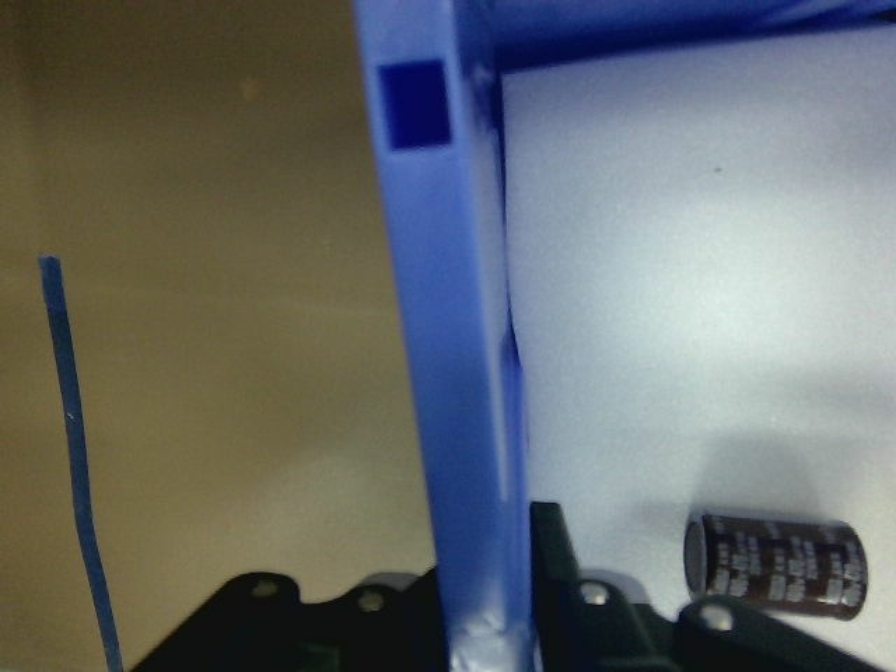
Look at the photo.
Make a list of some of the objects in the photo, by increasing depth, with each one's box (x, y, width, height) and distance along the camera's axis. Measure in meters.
- black cylindrical capacitor: [685, 512, 183, 108], 0.210 m
- blue tape strip: [39, 256, 84, 416], 0.270 m

